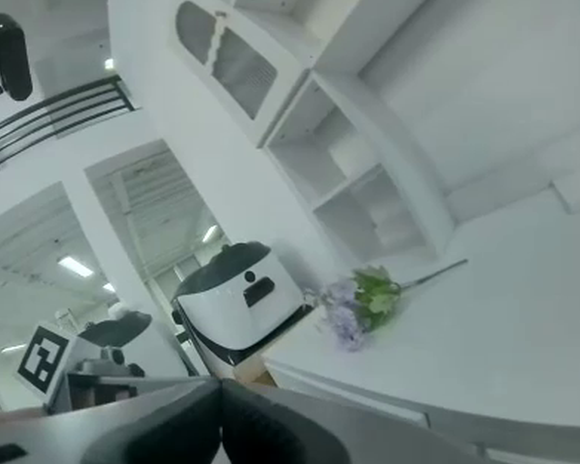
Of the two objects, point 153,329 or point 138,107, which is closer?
point 153,329

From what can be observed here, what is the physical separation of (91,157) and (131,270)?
3.571 ft

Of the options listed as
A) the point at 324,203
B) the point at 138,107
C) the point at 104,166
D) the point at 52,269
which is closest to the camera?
the point at 324,203

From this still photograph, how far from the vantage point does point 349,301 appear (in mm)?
372

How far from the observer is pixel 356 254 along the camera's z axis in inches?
29.11

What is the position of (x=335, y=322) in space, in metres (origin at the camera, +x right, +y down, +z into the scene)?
(0.077, 0.138, 0.341)

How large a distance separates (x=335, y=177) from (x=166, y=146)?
6.085 ft

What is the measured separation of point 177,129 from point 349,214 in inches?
59.86

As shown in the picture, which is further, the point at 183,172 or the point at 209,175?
the point at 183,172

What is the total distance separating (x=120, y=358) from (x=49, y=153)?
7.406ft

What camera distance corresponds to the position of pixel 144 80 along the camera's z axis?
156.9 centimetres

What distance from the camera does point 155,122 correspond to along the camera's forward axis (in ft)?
5.861

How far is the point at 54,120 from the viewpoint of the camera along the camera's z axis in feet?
4.831

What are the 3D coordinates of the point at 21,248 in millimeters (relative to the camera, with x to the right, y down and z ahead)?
(-3027, 27, 1412)

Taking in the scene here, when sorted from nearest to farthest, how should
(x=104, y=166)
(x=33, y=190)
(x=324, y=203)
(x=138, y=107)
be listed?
(x=324, y=203), (x=33, y=190), (x=104, y=166), (x=138, y=107)

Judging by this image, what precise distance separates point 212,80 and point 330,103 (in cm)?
39.2

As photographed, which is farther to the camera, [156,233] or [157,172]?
[156,233]

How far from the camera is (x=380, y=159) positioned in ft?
1.639

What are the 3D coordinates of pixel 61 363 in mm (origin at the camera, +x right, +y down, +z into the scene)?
(-172, 99, 94)

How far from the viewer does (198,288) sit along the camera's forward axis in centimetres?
88.6

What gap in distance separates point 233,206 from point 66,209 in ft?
6.730

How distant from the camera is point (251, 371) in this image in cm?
58.7

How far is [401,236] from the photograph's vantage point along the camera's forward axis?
770 millimetres
